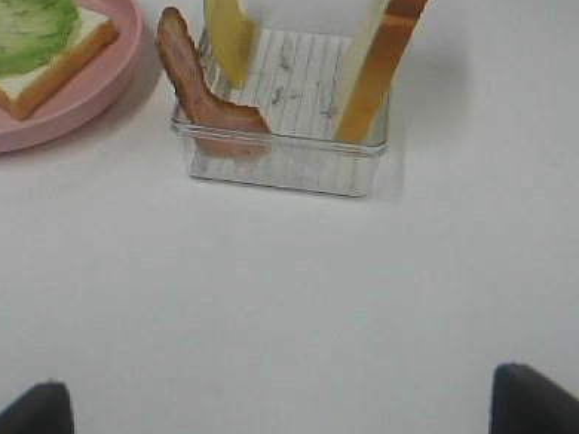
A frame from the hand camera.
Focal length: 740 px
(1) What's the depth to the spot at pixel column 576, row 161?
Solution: Approx. 50.6 cm
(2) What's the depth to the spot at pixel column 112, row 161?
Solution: Approx. 49.3 cm
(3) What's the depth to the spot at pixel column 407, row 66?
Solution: Approx. 56.9 cm
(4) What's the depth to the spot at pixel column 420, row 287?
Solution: Approx. 43.3 cm
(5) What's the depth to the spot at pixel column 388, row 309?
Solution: Approx. 42.2 cm
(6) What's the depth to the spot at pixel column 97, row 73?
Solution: Approx. 54.2 cm
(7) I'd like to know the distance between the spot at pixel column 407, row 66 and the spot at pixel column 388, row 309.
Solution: Approx. 22.5 cm
